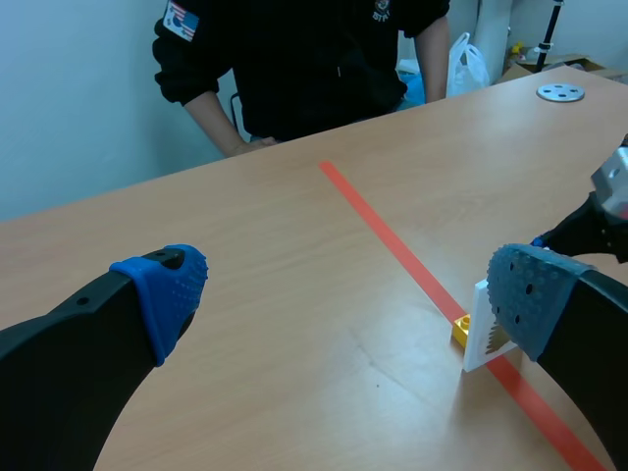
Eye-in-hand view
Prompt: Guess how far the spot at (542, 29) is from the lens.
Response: About 2170 mm.

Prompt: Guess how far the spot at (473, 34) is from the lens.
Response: About 2188 mm.

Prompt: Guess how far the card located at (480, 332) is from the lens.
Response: About 286 mm.

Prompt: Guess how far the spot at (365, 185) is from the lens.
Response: About 528 mm.

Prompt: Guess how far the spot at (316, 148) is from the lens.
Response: About 618 mm.

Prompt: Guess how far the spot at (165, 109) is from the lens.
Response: About 924 mm.

